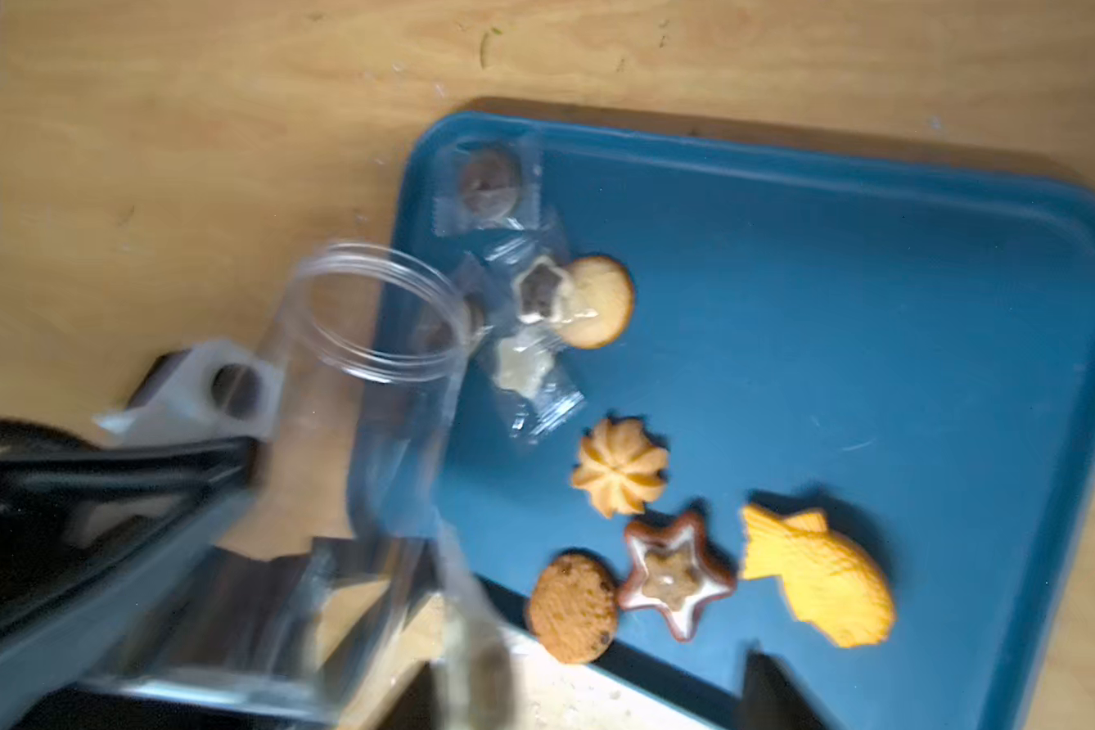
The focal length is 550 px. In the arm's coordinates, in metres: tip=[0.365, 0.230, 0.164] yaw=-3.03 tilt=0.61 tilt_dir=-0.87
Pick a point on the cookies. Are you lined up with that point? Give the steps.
Cookies: at (677, 574)
Where the gripper would land if lowered vertically: (715, 514)
Gap right in the image: about -0.013 m
Gap up in the image: about -0.020 m
Image right, in the arm's axes = (cos(yaw), sin(yaw)) = (cos(-3.03), sin(-3.03)) = (-0.994, -0.111)
Image up, in the arm's axes = (-sin(yaw), cos(yaw)) = (0.111, -0.994)
Move = gap right * image right + gap up * image up = -0.013 * (-0.994, -0.111) + (-0.020) * (0.111, -0.994) = (0.011, 0.021) m
New position = tip + move = (0.365, 0.230) + (0.011, 0.021) = (0.376, 0.251) m
Distance to move = sqrt(0.011^2 + 0.021^2) = 0.024 m
Lined up (within 0.02 m)? 0.024 >= 0.02, so no
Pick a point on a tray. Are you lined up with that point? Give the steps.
Tray: at (894, 271)
Where the gripper would land if lowered vertically: (715, 514)
Gap right in the image: about 0.068 m
Gap up in the image: about 0.093 m
Image right, in the arm's axes = (cos(yaw), sin(yaw)) = (cos(-3.03), sin(-3.03)) = (-0.994, -0.111)
Image up, in the arm's axes = (-sin(yaw), cos(yaw)) = (0.111, -0.994)
Move = gap right * image right + gap up * image up = 0.068 * (-0.994, -0.111) + 0.093 * (0.111, -0.994) = (-0.057, -0.100) m
New position = tip + move = (0.365, 0.230) + (-0.057, -0.100) = (0.308, 0.130) m
Distance to move = sqrt((-0.057)^2 + (-0.100)^2) = 0.115 m
Lined up (within 0.02 m)? 0.115 >= 0.02, so no
